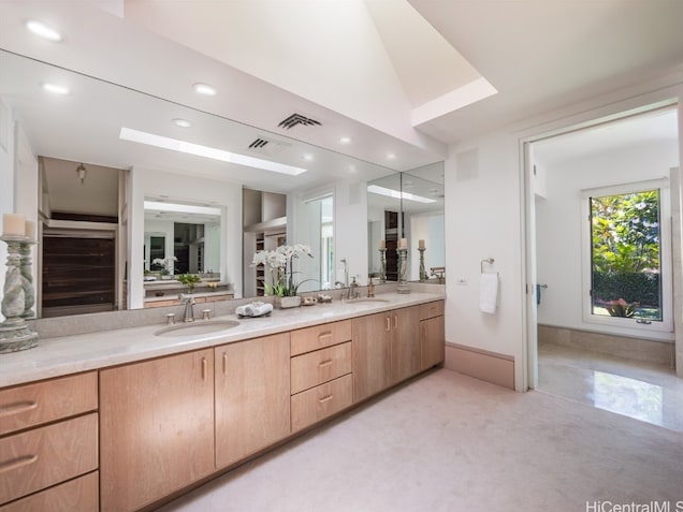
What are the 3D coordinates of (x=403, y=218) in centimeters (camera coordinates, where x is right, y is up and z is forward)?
(77, 47, 371)

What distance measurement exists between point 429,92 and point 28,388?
308 cm

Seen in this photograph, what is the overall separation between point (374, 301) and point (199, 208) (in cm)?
187

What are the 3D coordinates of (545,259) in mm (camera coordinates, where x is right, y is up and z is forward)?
(3008, -46, 4386)

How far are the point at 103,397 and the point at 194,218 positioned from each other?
133 cm

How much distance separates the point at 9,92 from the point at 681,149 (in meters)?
4.06

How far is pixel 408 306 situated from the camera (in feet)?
9.40

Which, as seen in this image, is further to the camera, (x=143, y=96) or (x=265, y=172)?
(x=265, y=172)

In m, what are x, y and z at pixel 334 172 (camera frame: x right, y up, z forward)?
(-0.07, 0.87, 3.08)

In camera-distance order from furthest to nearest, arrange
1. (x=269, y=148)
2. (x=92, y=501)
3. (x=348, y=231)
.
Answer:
(x=348, y=231) → (x=269, y=148) → (x=92, y=501)

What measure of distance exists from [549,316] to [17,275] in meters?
5.52

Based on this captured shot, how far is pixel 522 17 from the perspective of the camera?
5.32 feet

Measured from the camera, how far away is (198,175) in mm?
2269

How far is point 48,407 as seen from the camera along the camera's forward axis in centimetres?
115

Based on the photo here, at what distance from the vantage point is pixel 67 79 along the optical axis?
1.61 metres

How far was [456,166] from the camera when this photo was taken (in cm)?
320

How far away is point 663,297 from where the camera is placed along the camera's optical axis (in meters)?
3.48

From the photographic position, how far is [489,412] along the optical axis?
7.79ft

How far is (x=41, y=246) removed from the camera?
166 centimetres

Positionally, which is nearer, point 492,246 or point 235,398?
point 235,398

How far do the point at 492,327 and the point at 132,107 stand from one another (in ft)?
11.3

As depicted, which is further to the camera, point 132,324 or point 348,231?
point 348,231

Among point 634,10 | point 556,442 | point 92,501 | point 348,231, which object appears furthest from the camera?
point 348,231
